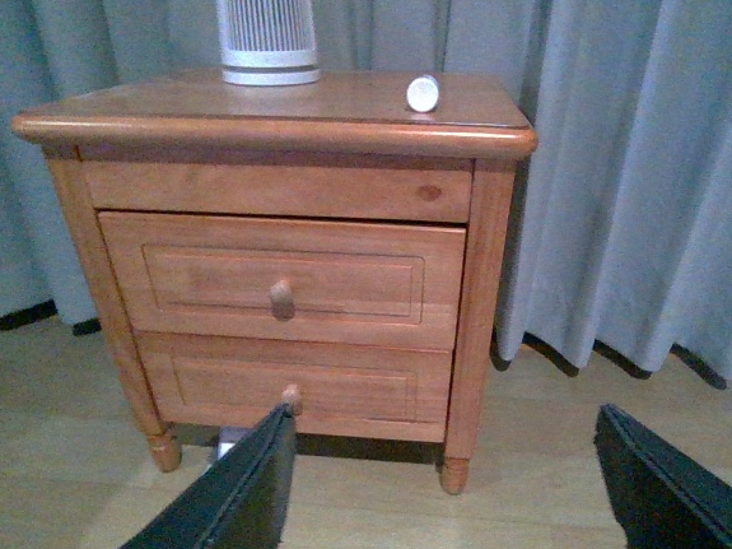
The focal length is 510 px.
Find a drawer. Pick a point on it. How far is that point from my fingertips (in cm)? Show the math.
Where the fingertips would meet: pixel (441, 423), depth: about 10.0 cm
Drawer: pixel (271, 278), depth: about 54.8 cm
Ahead = object depth - fingertip depth = 54.8 - 10.0 = 44.8 cm
Right of the fingertips: about -14.8 cm
Down from the fingertips: about -5.6 cm
Straight-line distance = sqrt(ahead^2 + right^2 + down^2) = sqrt(44.8^2 + (-14.8)^2 + (-5.6)^2) = 47.5 cm
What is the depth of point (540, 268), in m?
0.912
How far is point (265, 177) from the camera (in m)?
0.491
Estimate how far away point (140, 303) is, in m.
0.583
